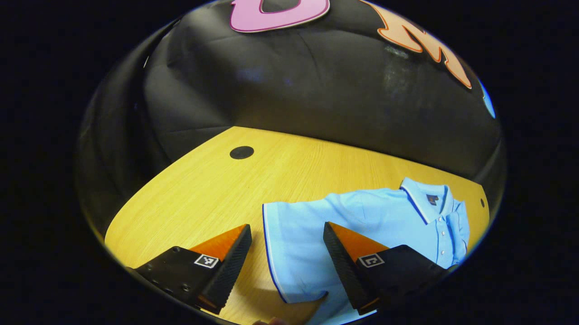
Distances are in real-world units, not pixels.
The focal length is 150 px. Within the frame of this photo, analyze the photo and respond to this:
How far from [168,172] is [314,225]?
29.0 centimetres

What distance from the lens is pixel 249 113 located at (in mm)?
340

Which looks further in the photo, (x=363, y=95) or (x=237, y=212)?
(x=363, y=95)

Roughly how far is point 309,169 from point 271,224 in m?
0.125

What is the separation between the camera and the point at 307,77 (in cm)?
23.9

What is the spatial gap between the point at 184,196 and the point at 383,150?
41.7 centimetres

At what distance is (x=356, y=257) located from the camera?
0.074m

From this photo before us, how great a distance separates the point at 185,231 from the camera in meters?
0.129

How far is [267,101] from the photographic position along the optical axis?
0.302m

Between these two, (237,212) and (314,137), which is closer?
(237,212)

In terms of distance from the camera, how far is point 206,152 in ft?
0.914

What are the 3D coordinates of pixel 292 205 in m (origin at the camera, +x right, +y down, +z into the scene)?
(0.005, 0.059, 0.179)

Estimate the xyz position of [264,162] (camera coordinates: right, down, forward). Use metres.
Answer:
(-0.043, -0.006, 0.254)

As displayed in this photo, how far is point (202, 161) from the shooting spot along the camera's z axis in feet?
0.829

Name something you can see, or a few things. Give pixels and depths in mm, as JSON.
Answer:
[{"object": "light blue polo shirt", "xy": [362, 211], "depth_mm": 167}, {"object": "yellow wooden table", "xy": [203, 194], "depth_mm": 185}]

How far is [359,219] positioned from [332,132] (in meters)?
0.224

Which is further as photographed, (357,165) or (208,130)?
(208,130)

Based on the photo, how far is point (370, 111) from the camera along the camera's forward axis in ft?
0.808
